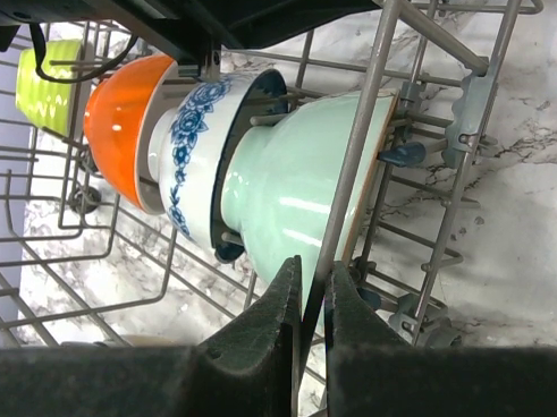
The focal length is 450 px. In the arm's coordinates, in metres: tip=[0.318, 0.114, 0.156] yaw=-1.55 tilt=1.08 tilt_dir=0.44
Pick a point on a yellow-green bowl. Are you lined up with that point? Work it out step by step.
Yellow-green bowl: pixel (43, 101)
Going straight down, the gripper lands at: (477, 257)
Gap right in the image: about -0.379 m
Gap up in the image: about 0.150 m
Image right, in the arm's axes = (cos(yaw), sin(yaw)) = (cos(-1.55), sin(-1.55)) = (0.021, -1.000)
Image up, in the arm's axes = (-sin(yaw), cos(yaw)) = (1.000, 0.021)
Move = gap right * image right + gap up * image up = -0.379 * (0.021, -1.000) + 0.150 * (1.000, 0.021) = (0.142, 0.382) m
Goal = tip + move = (0.318, 0.114) + (0.142, 0.382) = (0.460, 0.496) m
Length of the move = sqrt(0.142^2 + 0.382^2) = 0.408 m
Lined up (within 0.02 m)? 0.408 >= 0.02, so no
